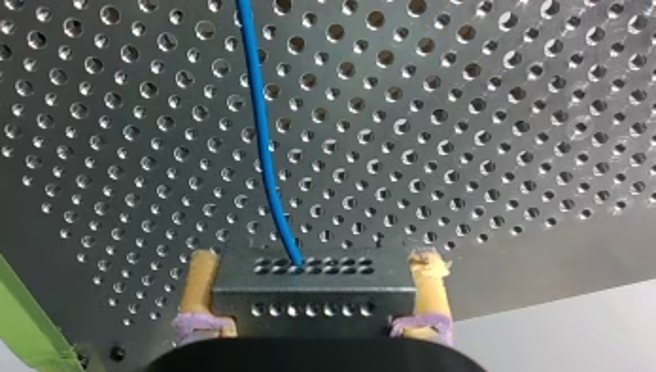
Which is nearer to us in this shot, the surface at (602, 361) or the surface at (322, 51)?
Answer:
the surface at (322, 51)
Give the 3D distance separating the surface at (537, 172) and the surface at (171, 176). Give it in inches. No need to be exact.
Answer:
8 in
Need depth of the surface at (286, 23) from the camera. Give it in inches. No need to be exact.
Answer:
11 in
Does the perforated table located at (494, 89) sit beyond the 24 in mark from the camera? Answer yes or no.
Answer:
no
